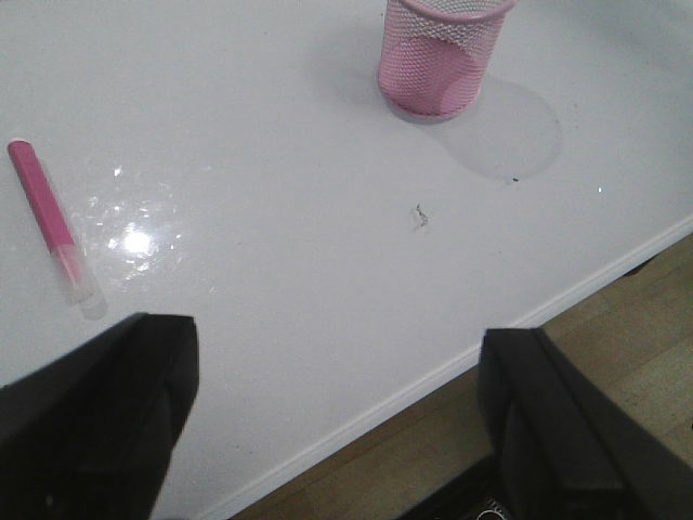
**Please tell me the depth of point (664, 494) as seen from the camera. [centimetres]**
7 cm

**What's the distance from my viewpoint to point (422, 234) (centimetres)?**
36 cm

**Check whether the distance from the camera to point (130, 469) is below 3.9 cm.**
no

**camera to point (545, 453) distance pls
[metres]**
0.07 m

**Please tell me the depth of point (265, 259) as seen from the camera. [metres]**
0.35 m

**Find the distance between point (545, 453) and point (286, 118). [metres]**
0.35 m

